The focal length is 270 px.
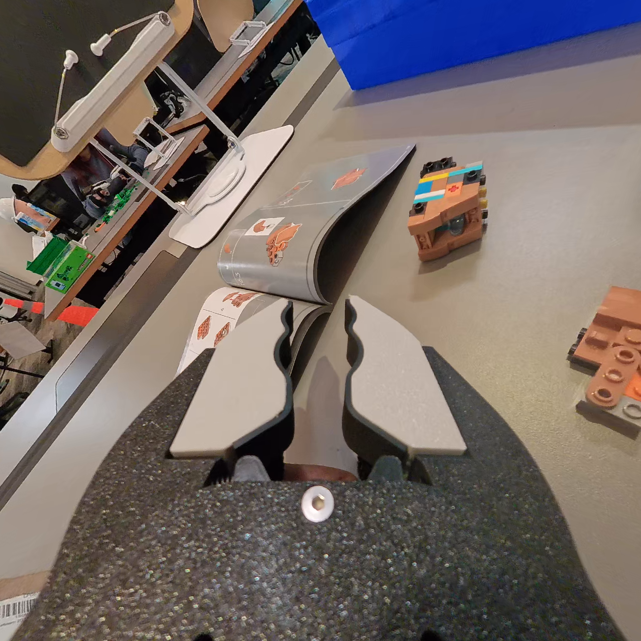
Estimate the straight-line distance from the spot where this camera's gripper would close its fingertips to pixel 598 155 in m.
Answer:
0.170

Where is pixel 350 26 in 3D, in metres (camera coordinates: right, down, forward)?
(0.030, -0.296, 0.271)

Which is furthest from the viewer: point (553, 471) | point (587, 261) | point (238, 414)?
point (587, 261)

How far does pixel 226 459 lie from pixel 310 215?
17.4 centimetres

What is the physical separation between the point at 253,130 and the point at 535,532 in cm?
60.5

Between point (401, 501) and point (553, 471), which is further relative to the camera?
point (553, 471)

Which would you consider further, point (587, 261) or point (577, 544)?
point (587, 261)

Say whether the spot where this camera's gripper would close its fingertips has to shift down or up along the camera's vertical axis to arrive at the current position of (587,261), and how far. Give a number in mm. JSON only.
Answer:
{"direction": "up", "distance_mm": 18}

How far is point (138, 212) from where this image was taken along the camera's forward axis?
1325mm

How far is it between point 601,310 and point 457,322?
5.3 cm

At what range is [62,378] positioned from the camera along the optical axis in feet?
1.316

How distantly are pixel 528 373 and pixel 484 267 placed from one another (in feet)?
0.202

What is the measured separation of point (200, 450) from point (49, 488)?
0.355m

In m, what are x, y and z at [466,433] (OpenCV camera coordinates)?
(0.036, 0.028, 0.066)

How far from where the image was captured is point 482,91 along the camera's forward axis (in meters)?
0.217

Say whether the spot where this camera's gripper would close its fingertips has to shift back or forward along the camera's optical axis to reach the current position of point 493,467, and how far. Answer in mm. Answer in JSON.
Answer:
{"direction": "back", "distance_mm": 85}

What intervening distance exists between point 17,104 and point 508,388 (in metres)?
0.521

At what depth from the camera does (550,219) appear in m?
0.143

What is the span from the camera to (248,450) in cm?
6.6

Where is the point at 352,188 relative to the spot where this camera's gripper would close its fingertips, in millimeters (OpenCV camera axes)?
(26, -95, 67)

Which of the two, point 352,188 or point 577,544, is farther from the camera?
point 352,188

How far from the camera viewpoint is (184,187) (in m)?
1.489

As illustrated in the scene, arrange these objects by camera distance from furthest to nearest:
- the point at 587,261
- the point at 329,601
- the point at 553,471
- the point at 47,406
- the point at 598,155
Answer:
the point at 47,406 → the point at 598,155 → the point at 587,261 → the point at 553,471 → the point at 329,601

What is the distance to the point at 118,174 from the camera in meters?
1.655

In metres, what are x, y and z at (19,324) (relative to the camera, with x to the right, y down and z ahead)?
(-3.526, 0.045, 3.147)

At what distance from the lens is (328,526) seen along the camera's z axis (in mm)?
47

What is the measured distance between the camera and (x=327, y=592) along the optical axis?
40mm
